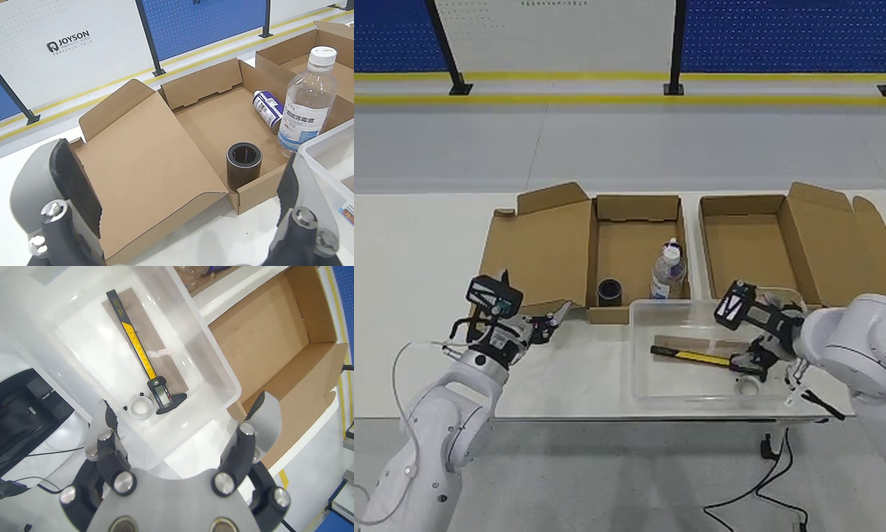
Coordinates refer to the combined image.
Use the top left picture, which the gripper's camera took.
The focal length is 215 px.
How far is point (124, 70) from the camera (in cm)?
239.6
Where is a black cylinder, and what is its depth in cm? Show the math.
Position in the image: (245, 164)
Opposite edges: (226, 167), (260, 167)
Size in pixels = 260 - 226 = 34 px
Real size ≈ 4.8 cm
Depth = focal length * real size / size in pixels = 215 * 4.8 / 34 = 30.4 cm
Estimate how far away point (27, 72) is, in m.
2.049
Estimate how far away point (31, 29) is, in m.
1.853
